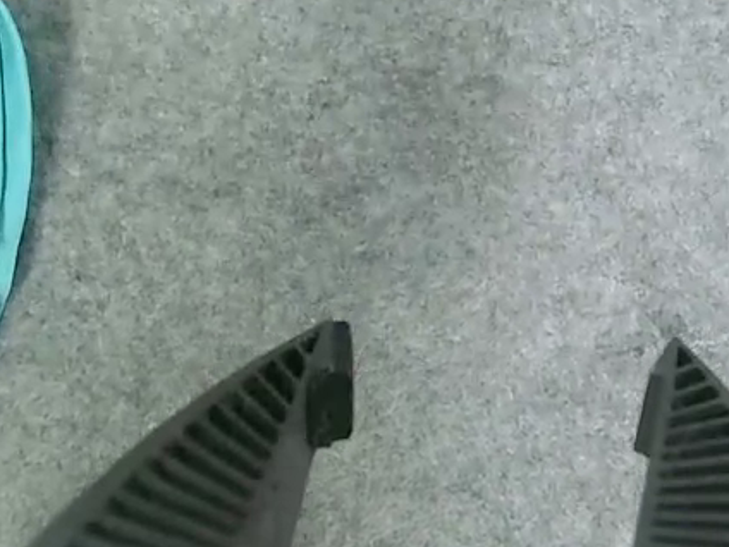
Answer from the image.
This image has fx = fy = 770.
The point at (x=523, y=18) has a depth from the camera of 32.7 cm.
The distance between the lens and the point at (x=435, y=183) is 31.1 cm.
The point at (x=64, y=0) and the point at (x=523, y=18) sit about 18.4 cm from each other.
Relative to the camera, the point at (x=64, y=0) sits at a depth of 28.7 cm.
The camera sees the point at (x=583, y=224) at a depth of 32.3 cm.
Between the point at (x=435, y=183) and the point at (x=602, y=413), the distance is 11.5 cm.
The depth at the point at (x=308, y=135) is 30.2 cm.
